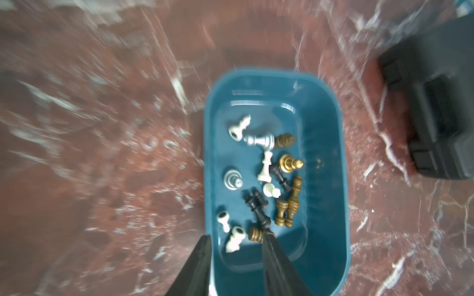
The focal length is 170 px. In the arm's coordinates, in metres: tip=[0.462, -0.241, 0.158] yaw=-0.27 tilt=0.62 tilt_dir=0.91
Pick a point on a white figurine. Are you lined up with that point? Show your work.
White figurine: pixel (237, 235)
Spot straight below the gripper: (211, 198)
Offset right in the image ≈ 0.033 m
Offset up in the image ≈ -0.045 m
Image right, in the arm's axes = (cos(yaw), sin(yaw)) = (cos(-0.27), sin(-0.27)) = (0.964, -0.267)
Image up, in the arm's axes = (-sin(yaw), cos(yaw)) = (0.267, 0.964)
Move = offset right × image right + offset up × image up = 0.033 × (0.964, -0.267) + (-0.045) × (0.267, 0.964) = (0.020, -0.052) m
New position = tip + move = (0.462, -0.241) + (0.020, -0.052) = (0.482, -0.293) m
Length of the move = √(0.020² + (-0.052)²) = 0.056 m
Lined up (within 0.02 m)? 0.056 ≥ 0.02, so no
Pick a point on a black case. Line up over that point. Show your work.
Black case: pixel (427, 65)
Spot straight below the gripper: (211, 198)
Offset right in the image ≈ 0.319 m
Offset up in the image ≈ 0.181 m
Image right, in the arm's axes = (cos(yaw), sin(yaw)) = (cos(-0.27), sin(-0.27)) = (0.964, -0.267)
Image up, in the arm's axes = (-sin(yaw), cos(yaw)) = (0.267, 0.964)
Move = offset right × image right + offset up × image up = 0.319 × (0.964, -0.267) + 0.181 × (0.267, 0.964) = (0.356, 0.089) m
New position = tip + move = (0.462, -0.241) + (0.356, 0.089) = (0.818, -0.152) m
Length of the move = √(0.356² + 0.089²) = 0.367 m
Lined up before the move (within 0.02 m)? 0.367 ≥ 0.02, so no
